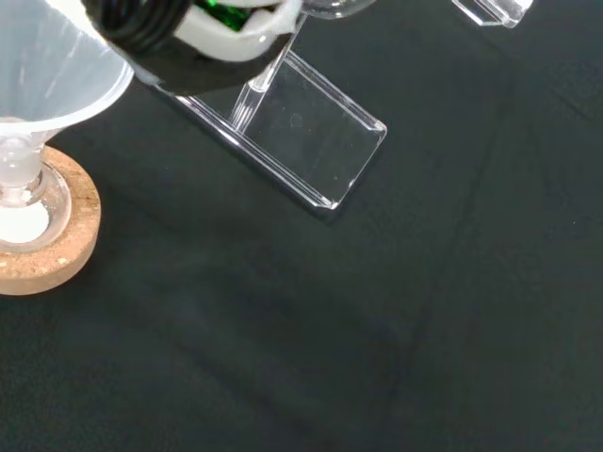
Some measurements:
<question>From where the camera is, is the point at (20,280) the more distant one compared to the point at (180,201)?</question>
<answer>nope</answer>
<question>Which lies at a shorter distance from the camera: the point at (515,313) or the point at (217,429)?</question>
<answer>the point at (217,429)</answer>
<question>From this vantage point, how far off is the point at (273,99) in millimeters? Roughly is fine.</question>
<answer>422 millimeters</answer>
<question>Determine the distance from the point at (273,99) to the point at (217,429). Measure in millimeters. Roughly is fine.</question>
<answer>232 millimeters</answer>
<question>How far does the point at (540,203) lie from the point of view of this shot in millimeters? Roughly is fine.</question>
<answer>492 millimeters</answer>
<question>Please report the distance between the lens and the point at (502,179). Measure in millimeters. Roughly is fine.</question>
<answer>485 millimeters</answer>
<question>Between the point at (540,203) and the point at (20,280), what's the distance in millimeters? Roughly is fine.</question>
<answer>400 millimeters</answer>
